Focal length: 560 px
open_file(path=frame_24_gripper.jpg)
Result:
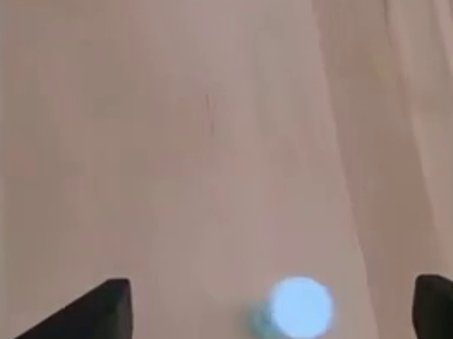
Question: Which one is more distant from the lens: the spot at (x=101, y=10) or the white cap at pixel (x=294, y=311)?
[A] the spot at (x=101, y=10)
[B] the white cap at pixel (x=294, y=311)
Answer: [A] the spot at (x=101, y=10)

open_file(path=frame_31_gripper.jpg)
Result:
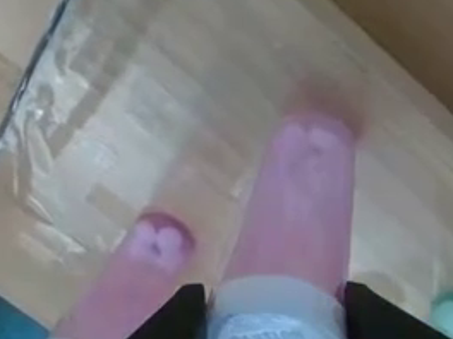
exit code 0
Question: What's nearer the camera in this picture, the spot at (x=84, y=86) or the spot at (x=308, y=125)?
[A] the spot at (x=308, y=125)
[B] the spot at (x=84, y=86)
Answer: [A] the spot at (x=308, y=125)

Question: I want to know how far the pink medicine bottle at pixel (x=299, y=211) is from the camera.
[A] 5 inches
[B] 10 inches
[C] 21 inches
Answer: [A] 5 inches

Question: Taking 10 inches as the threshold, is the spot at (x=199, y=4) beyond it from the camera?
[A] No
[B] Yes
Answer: [A] No

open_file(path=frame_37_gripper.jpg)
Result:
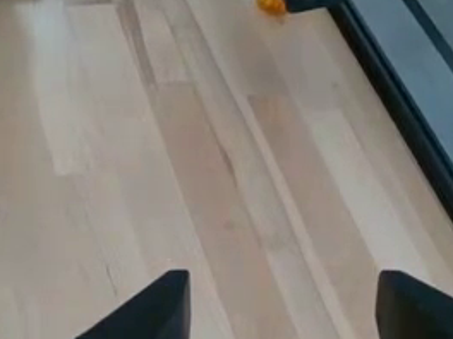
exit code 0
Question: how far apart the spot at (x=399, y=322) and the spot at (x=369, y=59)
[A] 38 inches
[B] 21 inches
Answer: [B] 21 inches

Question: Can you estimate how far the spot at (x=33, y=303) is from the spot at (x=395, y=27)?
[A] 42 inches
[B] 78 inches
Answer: [B] 78 inches

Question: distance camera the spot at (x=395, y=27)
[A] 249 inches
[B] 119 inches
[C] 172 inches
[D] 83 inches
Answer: [D] 83 inches

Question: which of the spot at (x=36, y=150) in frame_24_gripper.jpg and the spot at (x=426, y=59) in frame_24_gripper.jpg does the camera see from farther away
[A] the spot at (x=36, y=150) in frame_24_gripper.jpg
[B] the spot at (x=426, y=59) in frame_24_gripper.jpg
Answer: [B] the spot at (x=426, y=59) in frame_24_gripper.jpg

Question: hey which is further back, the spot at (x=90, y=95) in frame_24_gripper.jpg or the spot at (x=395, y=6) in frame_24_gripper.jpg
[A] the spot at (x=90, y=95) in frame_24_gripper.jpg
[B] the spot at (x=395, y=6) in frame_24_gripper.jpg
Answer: [B] the spot at (x=395, y=6) in frame_24_gripper.jpg

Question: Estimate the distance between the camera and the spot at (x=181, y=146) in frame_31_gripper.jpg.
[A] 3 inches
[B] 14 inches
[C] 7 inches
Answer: [C] 7 inches

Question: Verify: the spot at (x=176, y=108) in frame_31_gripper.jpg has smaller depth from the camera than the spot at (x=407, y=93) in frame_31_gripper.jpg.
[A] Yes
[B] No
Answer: [B] No

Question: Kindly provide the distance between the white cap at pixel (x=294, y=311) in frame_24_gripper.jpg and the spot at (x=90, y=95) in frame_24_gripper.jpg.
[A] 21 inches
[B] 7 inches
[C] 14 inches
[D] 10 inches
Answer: [B] 7 inches

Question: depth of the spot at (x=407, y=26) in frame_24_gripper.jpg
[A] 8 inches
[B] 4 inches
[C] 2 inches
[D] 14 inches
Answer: [D] 14 inches

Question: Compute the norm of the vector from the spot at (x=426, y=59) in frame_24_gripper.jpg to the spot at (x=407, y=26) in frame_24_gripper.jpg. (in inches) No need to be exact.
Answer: 1 inch.

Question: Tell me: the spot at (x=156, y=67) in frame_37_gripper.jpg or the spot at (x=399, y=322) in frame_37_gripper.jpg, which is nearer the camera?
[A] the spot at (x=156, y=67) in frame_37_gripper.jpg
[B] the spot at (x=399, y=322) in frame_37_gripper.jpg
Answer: [B] the spot at (x=399, y=322) in frame_37_gripper.jpg

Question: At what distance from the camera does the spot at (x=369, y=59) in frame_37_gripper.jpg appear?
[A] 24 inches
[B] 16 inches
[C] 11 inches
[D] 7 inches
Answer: [A] 24 inches

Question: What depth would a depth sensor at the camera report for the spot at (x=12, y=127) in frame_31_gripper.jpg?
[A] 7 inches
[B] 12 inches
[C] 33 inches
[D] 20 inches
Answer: [A] 7 inches

